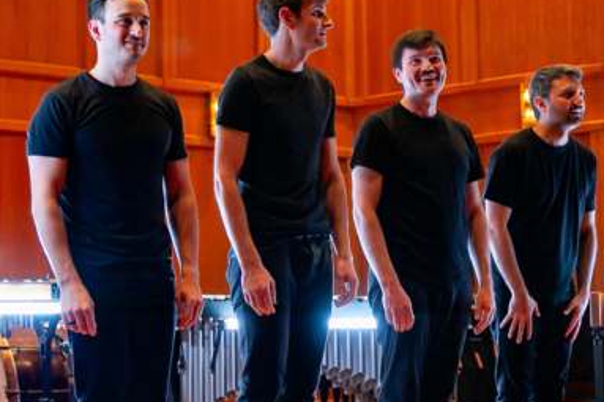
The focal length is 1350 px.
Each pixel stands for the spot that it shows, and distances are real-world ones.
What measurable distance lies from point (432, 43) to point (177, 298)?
47.9 inches

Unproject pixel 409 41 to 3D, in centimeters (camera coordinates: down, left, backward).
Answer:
(-50, -34, -426)

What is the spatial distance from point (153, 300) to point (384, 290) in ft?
2.67

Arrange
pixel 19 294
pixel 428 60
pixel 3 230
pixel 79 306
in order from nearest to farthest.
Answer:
pixel 79 306 < pixel 428 60 < pixel 19 294 < pixel 3 230

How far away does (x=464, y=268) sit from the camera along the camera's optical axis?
421cm

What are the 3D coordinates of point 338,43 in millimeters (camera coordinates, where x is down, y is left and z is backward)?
(-1322, -303, -11375)

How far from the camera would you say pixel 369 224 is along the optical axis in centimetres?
408

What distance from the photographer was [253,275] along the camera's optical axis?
12.1 feet

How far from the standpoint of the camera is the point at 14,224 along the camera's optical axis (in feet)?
31.7

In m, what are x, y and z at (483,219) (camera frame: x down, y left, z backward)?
(0.06, -0.58, -4.37)

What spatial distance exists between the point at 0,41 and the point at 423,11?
11.4 feet

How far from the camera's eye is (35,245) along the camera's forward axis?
9.75 m

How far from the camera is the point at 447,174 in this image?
4215 millimetres

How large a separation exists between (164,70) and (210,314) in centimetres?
536

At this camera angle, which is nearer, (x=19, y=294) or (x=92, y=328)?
(x=92, y=328)

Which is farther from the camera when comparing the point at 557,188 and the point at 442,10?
the point at 442,10

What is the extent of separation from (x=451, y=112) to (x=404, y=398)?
6.80 m

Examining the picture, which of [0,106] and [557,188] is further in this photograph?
[0,106]

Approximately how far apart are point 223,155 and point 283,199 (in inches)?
8.7

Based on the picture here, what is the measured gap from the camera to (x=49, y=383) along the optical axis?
17.6 ft

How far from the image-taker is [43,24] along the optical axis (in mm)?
9933

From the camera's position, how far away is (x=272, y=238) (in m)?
3.83

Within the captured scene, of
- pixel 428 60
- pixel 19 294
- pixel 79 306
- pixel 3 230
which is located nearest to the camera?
pixel 79 306
